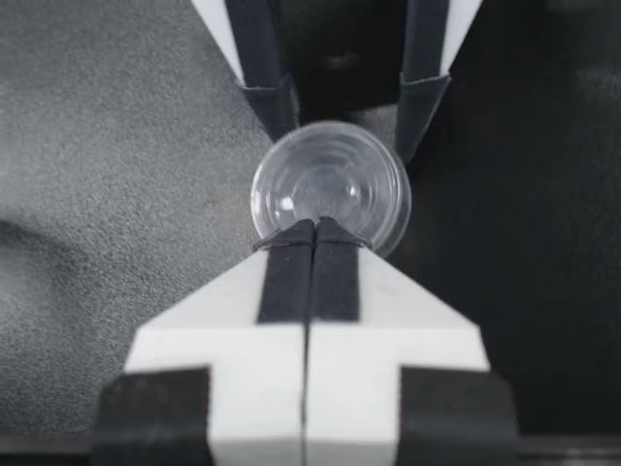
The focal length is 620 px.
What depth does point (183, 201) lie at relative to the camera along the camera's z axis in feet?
0.74

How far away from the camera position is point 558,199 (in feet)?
0.62

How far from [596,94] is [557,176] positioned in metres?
0.03

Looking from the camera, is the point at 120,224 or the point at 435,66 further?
the point at 120,224

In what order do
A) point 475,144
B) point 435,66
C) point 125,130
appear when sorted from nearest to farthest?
point 435,66 → point 475,144 → point 125,130

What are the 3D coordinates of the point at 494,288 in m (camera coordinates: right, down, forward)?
(0.057, 0.014, 0.188)

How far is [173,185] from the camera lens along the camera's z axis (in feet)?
0.75

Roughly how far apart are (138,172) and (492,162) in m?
0.13

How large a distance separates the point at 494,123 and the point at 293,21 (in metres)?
0.09

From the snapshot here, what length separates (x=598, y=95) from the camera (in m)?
0.19

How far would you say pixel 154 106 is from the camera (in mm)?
241

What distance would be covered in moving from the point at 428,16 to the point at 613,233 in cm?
8.8

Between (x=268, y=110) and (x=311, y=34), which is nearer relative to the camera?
(x=268, y=110)

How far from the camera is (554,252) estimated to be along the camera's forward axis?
0.611ft

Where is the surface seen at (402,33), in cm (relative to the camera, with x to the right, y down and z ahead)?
(3.4, -7.4, 21.9)

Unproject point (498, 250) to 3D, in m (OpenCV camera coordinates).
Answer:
(0.059, 0.003, 0.191)

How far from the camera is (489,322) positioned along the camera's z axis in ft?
0.61

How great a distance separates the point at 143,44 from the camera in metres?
0.25

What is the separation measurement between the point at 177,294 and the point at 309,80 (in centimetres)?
9.1

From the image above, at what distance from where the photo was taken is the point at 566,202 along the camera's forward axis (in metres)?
0.19

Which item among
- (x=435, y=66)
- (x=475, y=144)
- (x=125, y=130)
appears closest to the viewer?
(x=435, y=66)

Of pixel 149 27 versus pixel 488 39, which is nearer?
pixel 488 39

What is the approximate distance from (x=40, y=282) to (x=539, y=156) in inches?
7.28
